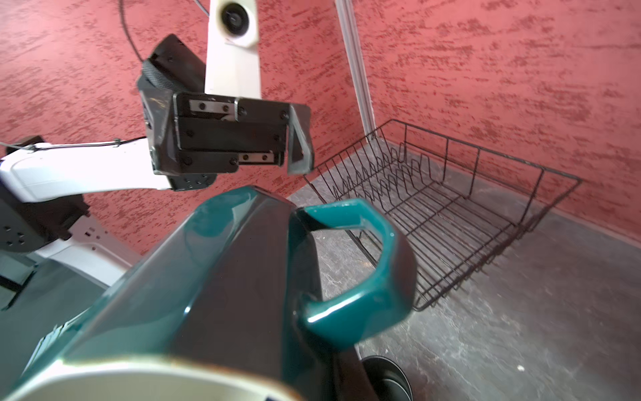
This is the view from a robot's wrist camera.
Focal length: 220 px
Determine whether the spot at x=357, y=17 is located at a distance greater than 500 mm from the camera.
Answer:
Yes
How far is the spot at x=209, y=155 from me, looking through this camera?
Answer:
It's about 21.1 cm away.
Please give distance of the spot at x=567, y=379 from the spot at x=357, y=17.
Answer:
The distance is about 84.9 cm.
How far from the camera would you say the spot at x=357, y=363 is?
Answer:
6.8 cm.
